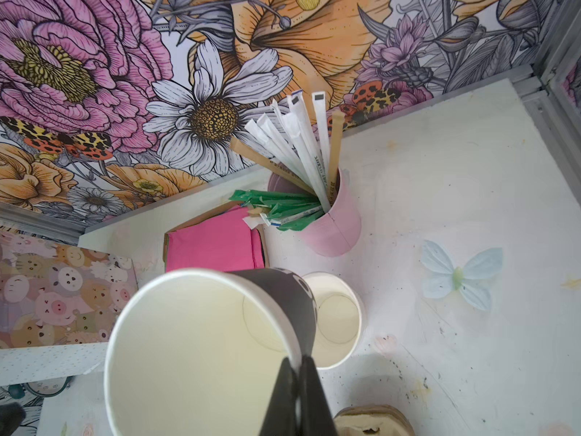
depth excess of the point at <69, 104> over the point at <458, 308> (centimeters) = 9.1
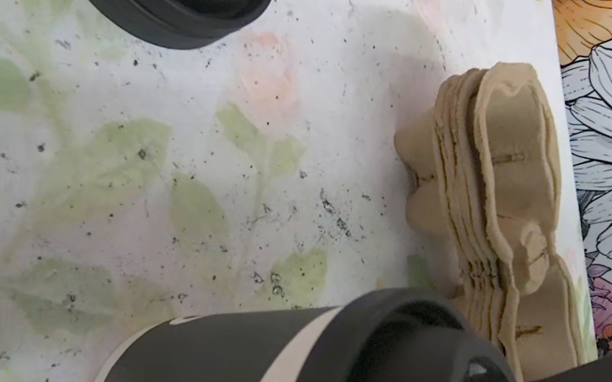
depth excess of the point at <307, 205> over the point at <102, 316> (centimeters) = 7.5
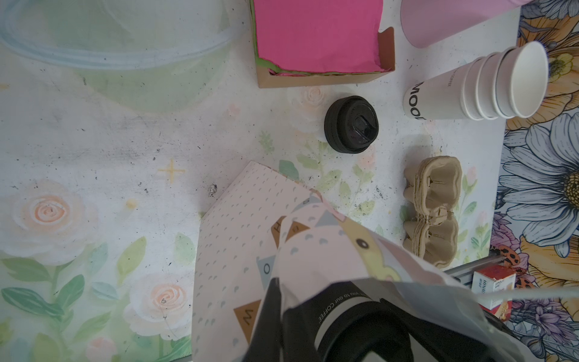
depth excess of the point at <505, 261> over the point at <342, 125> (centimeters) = 29.0
